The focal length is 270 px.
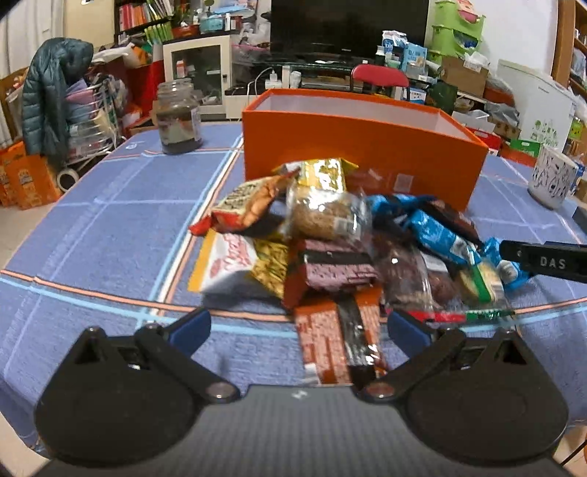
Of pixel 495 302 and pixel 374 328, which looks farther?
pixel 495 302

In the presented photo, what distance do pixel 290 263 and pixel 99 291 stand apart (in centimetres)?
18.5

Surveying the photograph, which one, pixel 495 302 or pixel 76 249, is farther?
pixel 76 249

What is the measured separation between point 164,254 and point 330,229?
16.2 cm

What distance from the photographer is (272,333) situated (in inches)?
7.48

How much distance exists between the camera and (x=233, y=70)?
1423 mm

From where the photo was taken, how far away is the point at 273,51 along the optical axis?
1.486m

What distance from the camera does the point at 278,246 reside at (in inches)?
9.32

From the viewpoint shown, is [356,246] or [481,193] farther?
[481,193]

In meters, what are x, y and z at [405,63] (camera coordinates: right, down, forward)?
(0.601, -1.063, 1.273)

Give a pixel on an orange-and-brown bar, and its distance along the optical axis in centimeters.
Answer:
(337, 345), 15.9 centimeters

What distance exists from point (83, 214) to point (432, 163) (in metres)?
0.461

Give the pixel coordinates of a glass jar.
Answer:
[179, 116]

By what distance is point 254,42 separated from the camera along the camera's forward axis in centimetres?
132.8

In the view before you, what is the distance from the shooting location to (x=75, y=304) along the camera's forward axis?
7.33 inches

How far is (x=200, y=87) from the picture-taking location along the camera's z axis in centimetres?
152.2

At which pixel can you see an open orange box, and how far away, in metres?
(360, 146), 0.273 metres

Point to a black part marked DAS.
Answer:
(543, 261)

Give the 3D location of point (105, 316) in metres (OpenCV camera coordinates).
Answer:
(-0.170, 0.062, 0.184)

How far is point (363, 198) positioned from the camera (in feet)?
0.747

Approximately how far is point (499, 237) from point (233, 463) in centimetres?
37.5
